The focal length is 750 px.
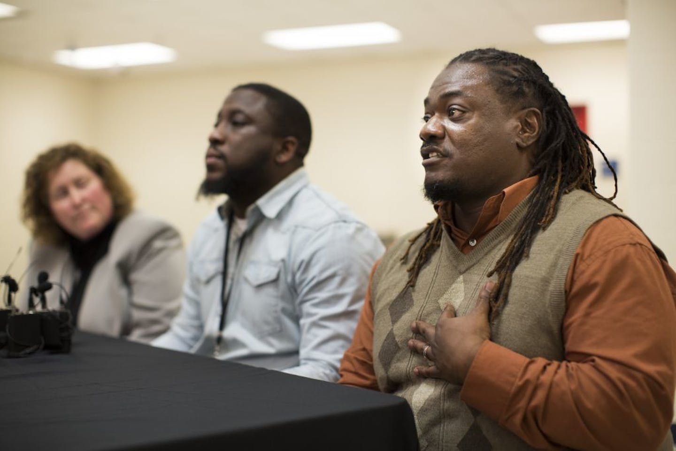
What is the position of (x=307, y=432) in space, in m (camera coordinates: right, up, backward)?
(-0.05, -0.31, -1.10)

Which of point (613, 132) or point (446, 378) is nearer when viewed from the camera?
point (446, 378)

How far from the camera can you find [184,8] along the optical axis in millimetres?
5734

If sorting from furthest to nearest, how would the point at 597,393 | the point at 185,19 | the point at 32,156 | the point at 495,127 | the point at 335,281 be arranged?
the point at 32,156 > the point at 185,19 > the point at 335,281 > the point at 495,127 > the point at 597,393

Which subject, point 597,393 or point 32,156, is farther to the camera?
point 32,156

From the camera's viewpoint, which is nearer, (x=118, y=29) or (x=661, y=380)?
(x=661, y=380)

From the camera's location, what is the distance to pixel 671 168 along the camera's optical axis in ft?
11.1

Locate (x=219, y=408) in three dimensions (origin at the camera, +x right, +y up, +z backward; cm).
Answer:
(-18, -28, -115)

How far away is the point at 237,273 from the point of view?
7.52 feet

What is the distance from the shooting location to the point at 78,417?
1.09 meters

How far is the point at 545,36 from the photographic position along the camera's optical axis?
6508 millimetres

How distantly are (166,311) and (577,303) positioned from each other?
6.49 feet

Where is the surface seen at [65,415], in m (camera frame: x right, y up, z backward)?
(-0.41, -0.28, -1.11)

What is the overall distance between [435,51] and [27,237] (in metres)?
4.74

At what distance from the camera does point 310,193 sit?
237cm

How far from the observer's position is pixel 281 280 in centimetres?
219

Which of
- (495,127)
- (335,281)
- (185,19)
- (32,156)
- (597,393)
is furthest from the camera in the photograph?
(32,156)

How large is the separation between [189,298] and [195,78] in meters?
6.37

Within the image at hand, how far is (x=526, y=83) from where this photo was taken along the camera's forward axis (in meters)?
1.57

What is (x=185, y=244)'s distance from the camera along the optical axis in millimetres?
8625

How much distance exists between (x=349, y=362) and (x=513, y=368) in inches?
22.2

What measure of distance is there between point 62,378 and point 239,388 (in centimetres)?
37

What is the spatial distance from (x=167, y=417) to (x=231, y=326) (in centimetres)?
115
